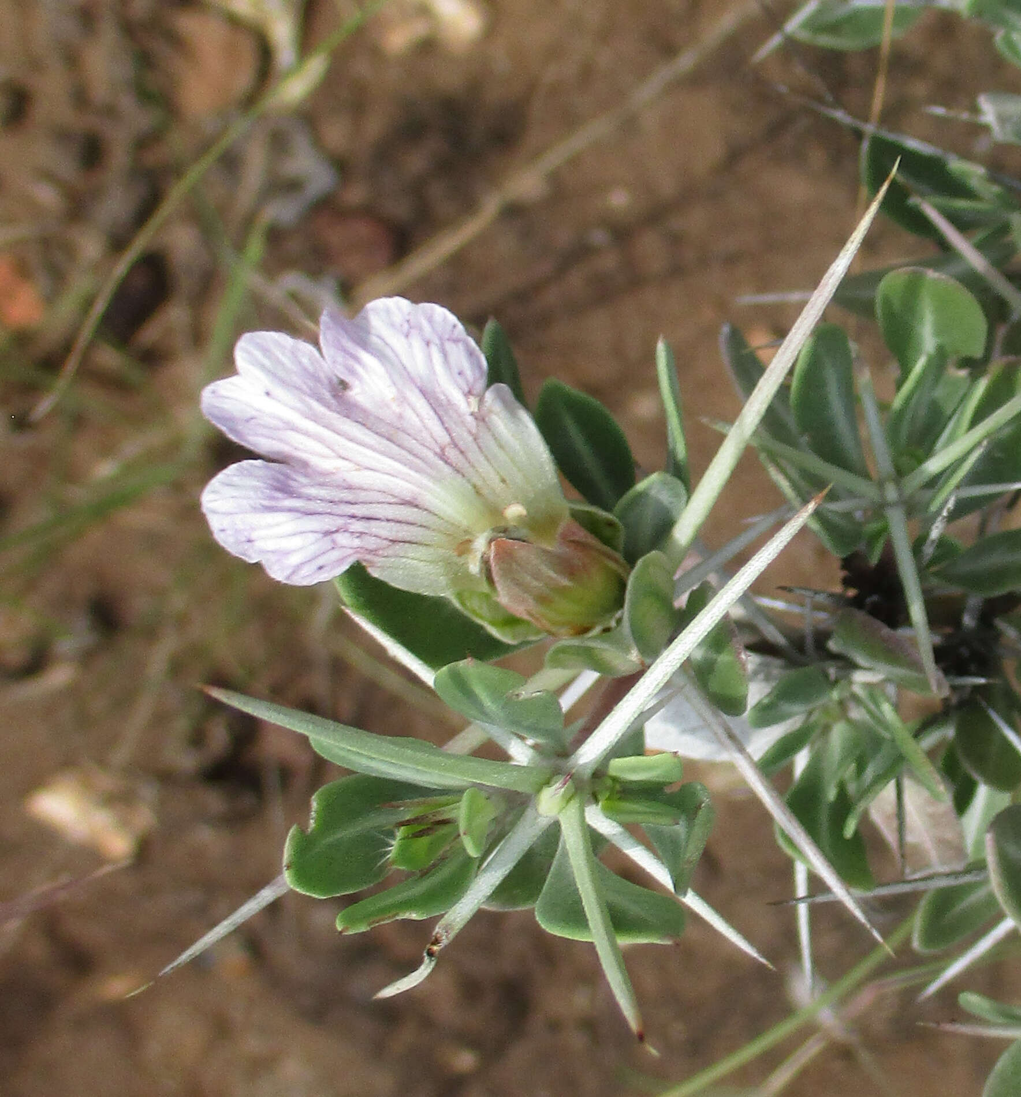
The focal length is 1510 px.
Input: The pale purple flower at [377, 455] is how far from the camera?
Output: Roughly 10.3 cm.
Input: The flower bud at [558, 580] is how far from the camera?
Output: Roughly 10.3 cm.
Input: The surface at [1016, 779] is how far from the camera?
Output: Roughly 11.6 cm.
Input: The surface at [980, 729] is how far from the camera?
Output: Roughly 11.9 cm.
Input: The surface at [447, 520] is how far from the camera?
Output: Roughly 10.6 cm.
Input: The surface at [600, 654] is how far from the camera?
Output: Roughly 10.0 cm.
